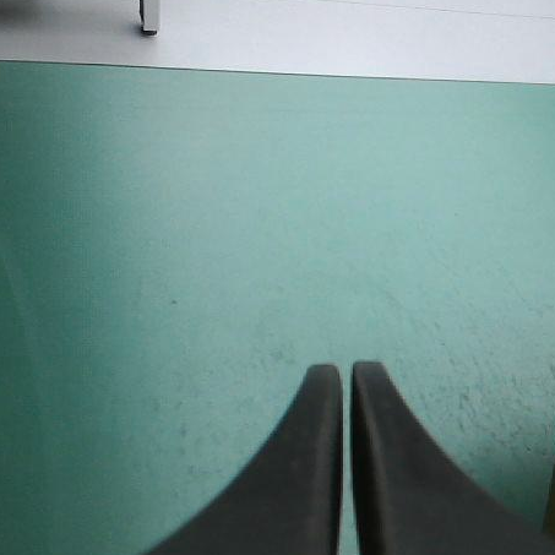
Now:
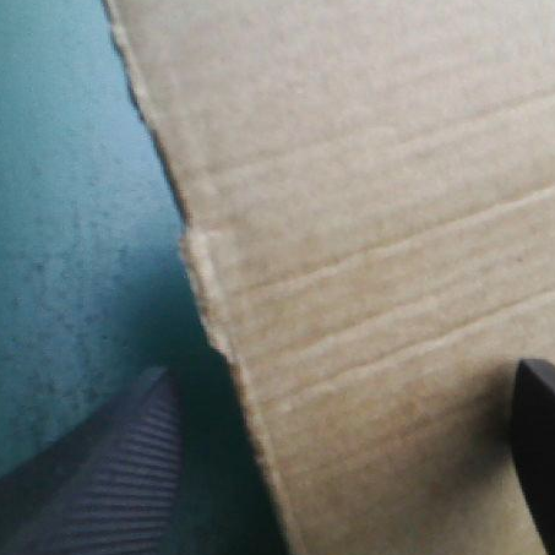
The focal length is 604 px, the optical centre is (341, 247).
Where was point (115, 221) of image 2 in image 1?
[500, 361]
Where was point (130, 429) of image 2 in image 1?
on the gripper
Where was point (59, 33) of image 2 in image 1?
[416, 236]
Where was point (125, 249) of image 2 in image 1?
[515, 381]
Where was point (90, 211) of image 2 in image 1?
[481, 355]
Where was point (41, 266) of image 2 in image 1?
[467, 398]
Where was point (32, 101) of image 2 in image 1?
[417, 282]
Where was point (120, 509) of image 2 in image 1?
on the gripper
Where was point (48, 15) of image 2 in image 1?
[405, 225]
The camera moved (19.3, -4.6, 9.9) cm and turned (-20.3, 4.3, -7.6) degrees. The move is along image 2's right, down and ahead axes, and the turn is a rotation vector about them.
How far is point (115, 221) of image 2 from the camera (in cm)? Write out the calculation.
Match in image 1: (500, 361)
Lens distortion: small
Corrected for the turn = (500, 361) rotated by (20.3, -4.3, 7.6) degrees = (449, 162)
Parallax in x = 449 − 115 = 334 px
Pixels from centre = 449 − 341 = 108 px
Depth = (focal length × move right − pixels from centre × move ahead) / parallax = (604 × 19.3 − 108 × 9.9) / 334 = (11657.2 − 1069.2) / 334 = 10588 / 334 = 31.7 cm
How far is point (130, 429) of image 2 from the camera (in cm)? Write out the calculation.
Match in image 1: it moves with the camera, so can't triangulate
Estimated depth ≈ 9.4 cm
